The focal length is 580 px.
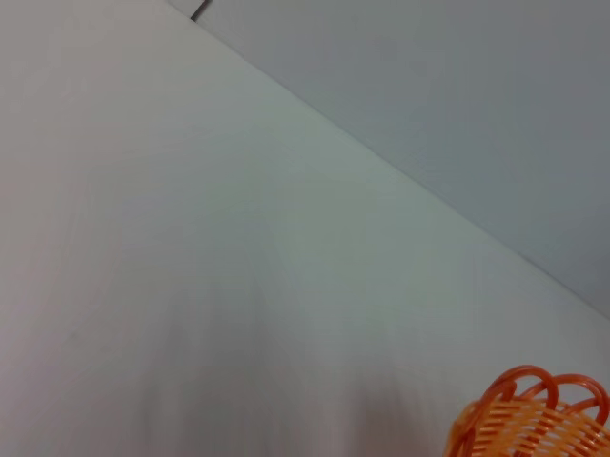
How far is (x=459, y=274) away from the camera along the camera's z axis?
1.398 ft

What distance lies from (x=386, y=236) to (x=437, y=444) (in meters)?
0.134

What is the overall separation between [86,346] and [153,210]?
6.9 cm

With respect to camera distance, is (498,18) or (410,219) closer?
(498,18)

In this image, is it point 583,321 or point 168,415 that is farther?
point 583,321

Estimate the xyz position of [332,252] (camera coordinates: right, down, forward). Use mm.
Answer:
(18, 12, 312)

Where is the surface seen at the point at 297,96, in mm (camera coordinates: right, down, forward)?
(0, -91, 392)

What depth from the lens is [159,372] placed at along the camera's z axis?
0.191 m

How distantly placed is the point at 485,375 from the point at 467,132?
0.175 m

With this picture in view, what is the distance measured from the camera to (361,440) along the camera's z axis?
0.246m

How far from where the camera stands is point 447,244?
0.442 meters

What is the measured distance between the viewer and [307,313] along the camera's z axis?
26.7 cm

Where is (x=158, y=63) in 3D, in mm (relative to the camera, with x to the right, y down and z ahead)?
(-70, -84, 291)

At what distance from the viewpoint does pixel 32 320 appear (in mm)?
170

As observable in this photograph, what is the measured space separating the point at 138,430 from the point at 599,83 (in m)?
0.377

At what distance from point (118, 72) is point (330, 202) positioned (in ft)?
0.455

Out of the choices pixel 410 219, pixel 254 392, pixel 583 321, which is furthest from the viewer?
pixel 583 321

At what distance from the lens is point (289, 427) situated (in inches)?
8.63

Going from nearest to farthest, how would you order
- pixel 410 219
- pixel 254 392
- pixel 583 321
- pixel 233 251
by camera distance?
pixel 254 392 < pixel 233 251 < pixel 410 219 < pixel 583 321

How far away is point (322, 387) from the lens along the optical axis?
24.6 centimetres

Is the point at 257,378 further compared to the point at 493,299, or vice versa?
the point at 493,299

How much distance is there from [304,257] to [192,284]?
80mm

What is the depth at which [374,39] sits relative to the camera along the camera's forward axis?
0.363 m
